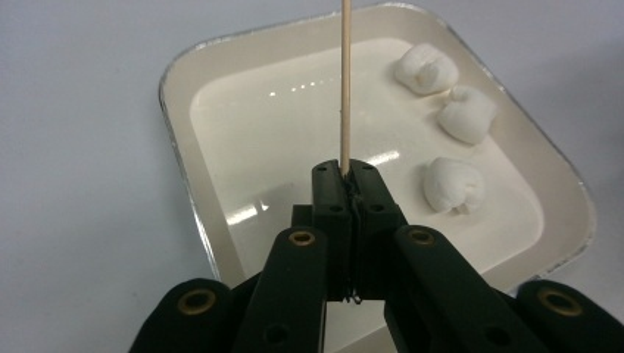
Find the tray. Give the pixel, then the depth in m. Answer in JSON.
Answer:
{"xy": [172, 111], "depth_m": 0.138}

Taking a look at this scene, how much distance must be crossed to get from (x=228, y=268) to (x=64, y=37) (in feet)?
0.522

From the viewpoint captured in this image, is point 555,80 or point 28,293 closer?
point 28,293

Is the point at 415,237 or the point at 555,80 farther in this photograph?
the point at 555,80

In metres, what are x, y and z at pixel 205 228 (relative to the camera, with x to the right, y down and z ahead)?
(-0.037, 0.018, 0.112)

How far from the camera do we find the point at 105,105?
15.3 cm

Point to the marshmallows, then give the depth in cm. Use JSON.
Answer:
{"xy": [454, 183], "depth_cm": 12.7}

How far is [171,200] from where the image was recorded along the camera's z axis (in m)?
0.134

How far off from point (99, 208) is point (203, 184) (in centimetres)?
4.4

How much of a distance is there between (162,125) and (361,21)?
0.119 meters

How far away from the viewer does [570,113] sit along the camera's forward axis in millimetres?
176

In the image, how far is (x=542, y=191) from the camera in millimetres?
144

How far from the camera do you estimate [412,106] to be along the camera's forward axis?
16.6cm

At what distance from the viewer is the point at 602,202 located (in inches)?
5.98

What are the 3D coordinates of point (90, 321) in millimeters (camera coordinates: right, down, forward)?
(-78, 51, 112)

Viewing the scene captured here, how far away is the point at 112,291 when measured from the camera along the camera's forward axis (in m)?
0.117

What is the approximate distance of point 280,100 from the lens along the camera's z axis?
0.161 metres

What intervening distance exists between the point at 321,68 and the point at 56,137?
131 mm

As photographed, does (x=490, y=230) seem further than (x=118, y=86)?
No

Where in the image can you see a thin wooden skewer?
(343, 81)
